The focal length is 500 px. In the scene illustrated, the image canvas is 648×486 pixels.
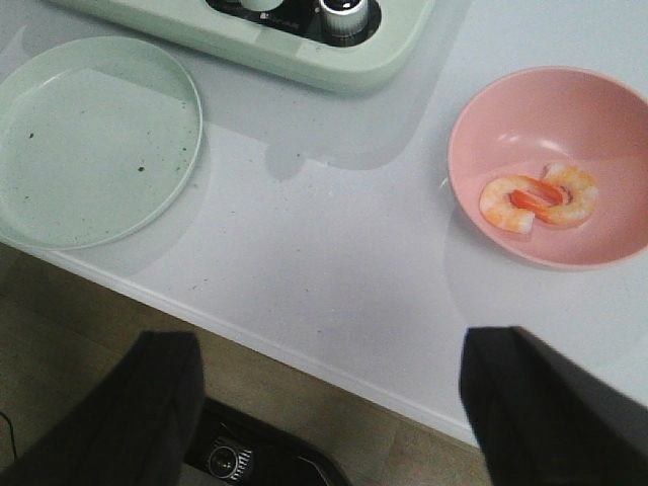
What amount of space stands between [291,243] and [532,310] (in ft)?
0.558

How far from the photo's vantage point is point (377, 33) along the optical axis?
344 mm

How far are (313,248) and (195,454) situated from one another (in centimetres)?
72.1

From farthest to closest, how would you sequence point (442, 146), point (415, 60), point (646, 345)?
point (415, 60)
point (442, 146)
point (646, 345)

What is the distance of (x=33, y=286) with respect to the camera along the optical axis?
4.107ft

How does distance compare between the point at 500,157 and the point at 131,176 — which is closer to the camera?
the point at 500,157

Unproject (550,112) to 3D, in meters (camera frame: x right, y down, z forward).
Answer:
(0.157, -0.081, 0.343)

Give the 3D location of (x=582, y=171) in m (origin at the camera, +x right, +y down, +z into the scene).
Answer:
(0.180, -0.041, 0.346)

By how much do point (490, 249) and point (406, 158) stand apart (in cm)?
9.1

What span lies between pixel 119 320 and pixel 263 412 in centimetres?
41.7

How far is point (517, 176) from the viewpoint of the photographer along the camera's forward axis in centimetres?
34.9

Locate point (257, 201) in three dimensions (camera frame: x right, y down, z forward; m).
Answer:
(-0.048, -0.022, 0.376)

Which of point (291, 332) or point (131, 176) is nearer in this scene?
point (291, 332)

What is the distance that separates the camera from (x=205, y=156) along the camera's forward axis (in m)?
0.392

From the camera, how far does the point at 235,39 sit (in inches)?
14.04

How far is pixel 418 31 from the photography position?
13.79 inches

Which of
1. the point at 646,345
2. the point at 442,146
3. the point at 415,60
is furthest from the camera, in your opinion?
the point at 415,60

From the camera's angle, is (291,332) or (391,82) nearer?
(291,332)

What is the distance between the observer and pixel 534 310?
0.333 meters

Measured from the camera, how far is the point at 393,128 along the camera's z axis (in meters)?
0.389

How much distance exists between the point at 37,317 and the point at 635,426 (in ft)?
4.525

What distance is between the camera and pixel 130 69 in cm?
41.8

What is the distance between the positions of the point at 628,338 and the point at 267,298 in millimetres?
236
